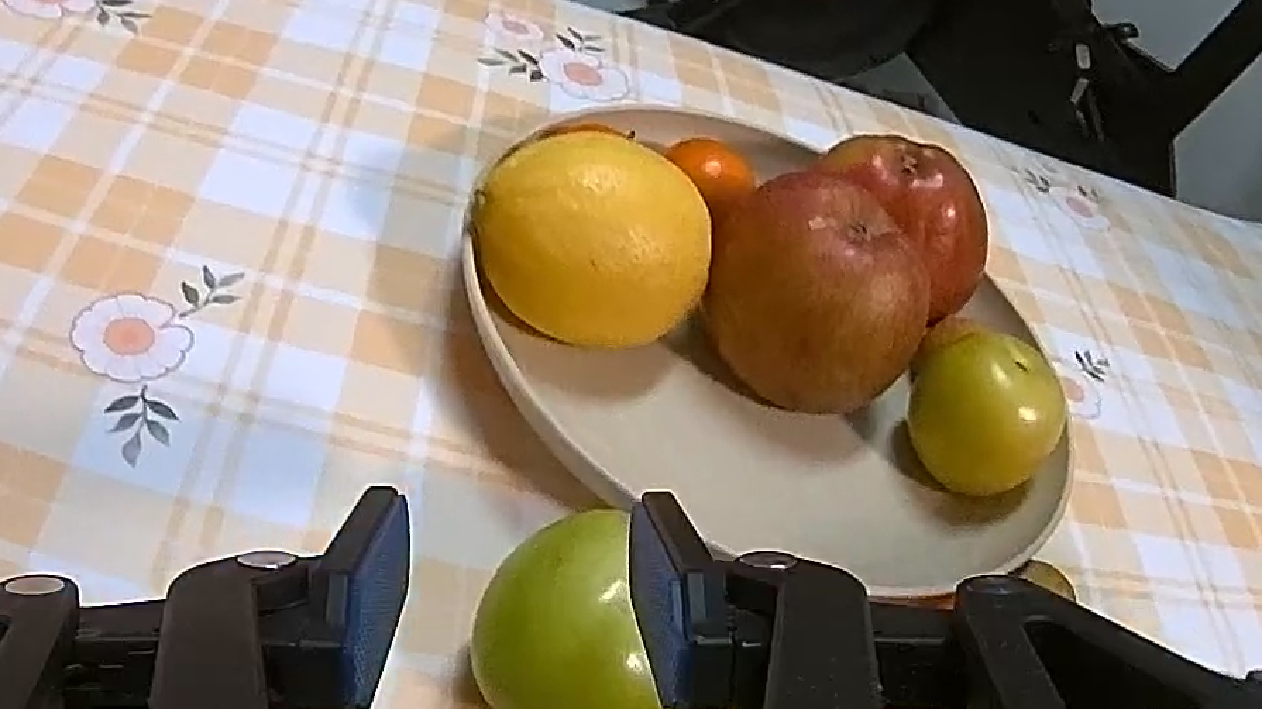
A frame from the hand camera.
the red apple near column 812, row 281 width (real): 6.1 centimeters
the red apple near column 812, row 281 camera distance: 26.7 centimeters
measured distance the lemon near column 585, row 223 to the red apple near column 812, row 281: 6.1 centimeters
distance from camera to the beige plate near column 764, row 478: 27.5 centimeters
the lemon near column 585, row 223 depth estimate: 26.5 centimeters
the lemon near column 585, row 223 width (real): 6.2 centimeters
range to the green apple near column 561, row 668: 17.9 centimeters
